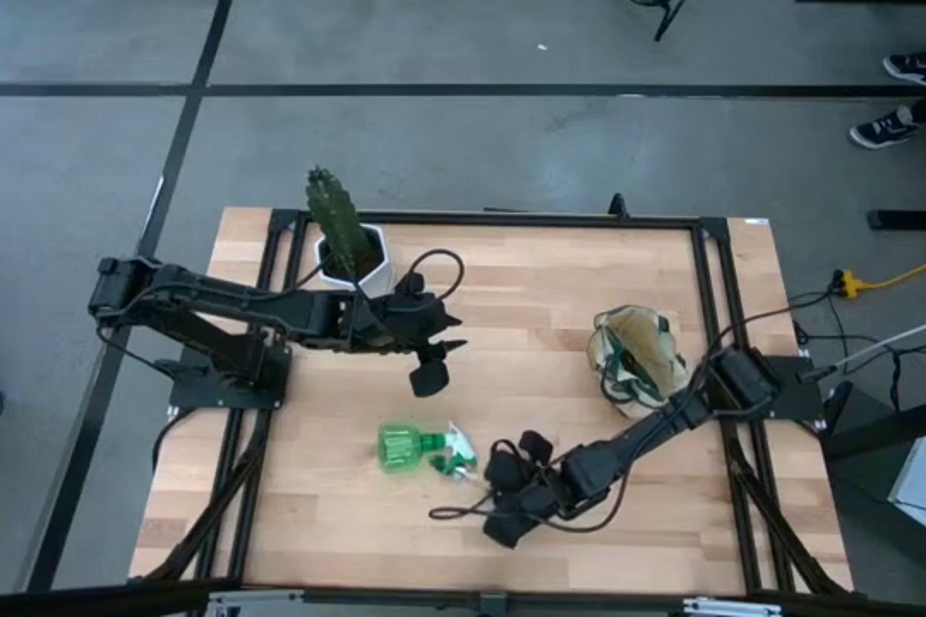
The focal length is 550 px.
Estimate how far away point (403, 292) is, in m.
0.864
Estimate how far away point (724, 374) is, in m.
0.693
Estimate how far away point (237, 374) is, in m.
0.910
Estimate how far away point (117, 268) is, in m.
0.699
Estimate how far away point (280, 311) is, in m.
0.717
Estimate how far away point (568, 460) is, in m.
0.774
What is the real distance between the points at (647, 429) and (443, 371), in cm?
29.8
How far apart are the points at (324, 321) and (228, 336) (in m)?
0.254
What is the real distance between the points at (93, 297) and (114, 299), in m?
0.025
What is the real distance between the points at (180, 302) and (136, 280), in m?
0.084
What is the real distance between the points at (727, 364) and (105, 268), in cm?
80.4
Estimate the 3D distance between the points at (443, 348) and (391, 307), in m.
0.143
